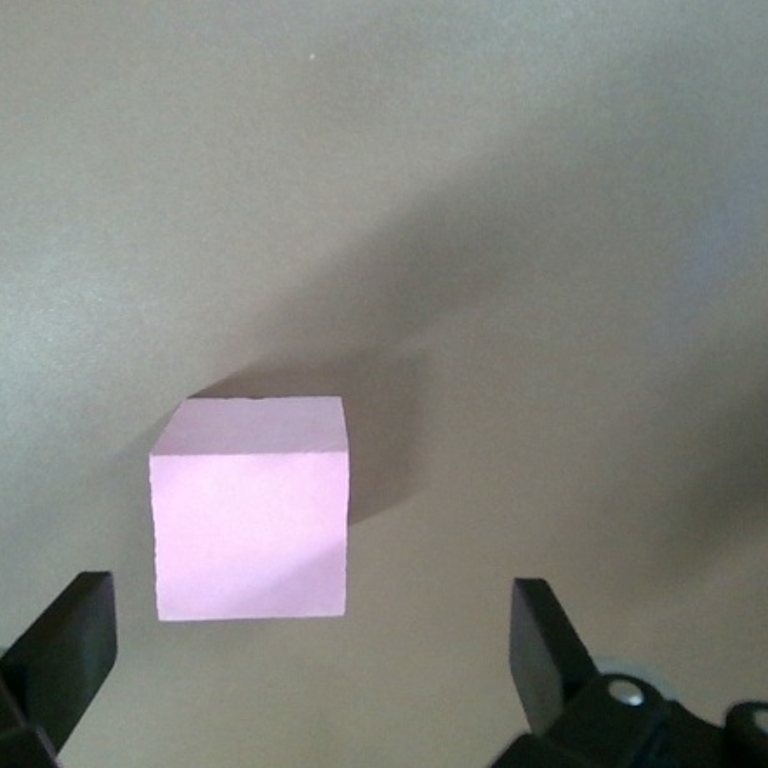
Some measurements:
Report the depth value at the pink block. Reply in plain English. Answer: 216 mm from the camera.
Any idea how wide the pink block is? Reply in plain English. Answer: Maybe 63 mm.
